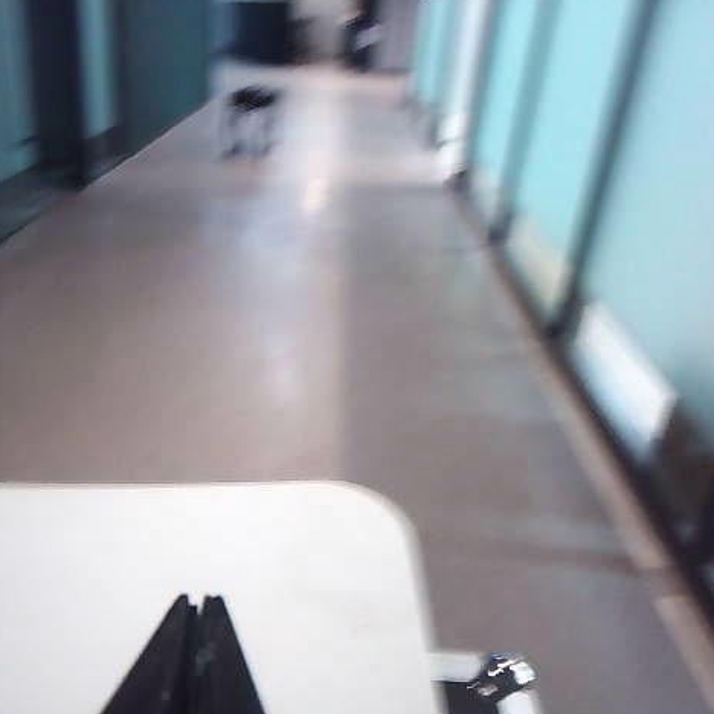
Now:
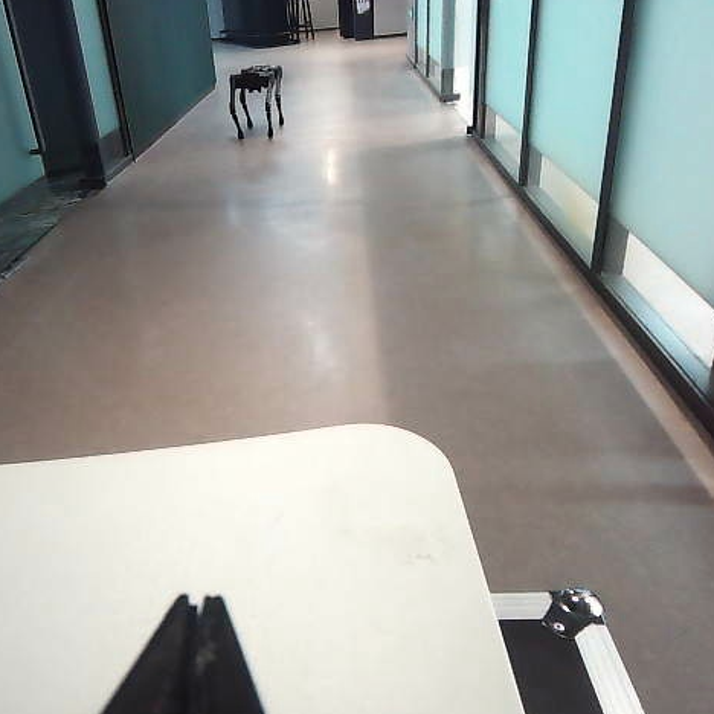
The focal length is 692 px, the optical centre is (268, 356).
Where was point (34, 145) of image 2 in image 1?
[24, 137]
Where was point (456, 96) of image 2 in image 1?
[447, 143]
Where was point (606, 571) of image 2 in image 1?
[531, 630]
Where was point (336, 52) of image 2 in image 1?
[338, 81]
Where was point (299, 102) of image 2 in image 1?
[294, 127]
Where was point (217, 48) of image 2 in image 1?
[216, 62]
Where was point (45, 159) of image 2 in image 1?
[33, 151]
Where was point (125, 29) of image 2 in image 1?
[129, 33]
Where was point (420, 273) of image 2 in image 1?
[389, 314]
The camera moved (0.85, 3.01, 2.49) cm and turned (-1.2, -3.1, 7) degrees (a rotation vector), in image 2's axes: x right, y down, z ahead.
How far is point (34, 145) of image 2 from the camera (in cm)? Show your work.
In image 1: (24, 137)
Lens distortion: small
With the camera's turn undone = (24, 137) rotated by (1.2, 3.1, -7) degrees = (39, 154)
Parallax in y = 154 − 145 = 9 px, too small to triangulate
Estimated depth ≈ 331.7 cm
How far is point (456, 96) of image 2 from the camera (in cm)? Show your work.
In image 1: (447, 143)
Lens distortion: small
With the camera's turn undone = (447, 143) rotated by (1.2, 3.1, -7) degrees = (460, 101)
Parallax in y = 101 − 96 = 5 px, too small to triangulate
Estimated depth ≈ 507.3 cm
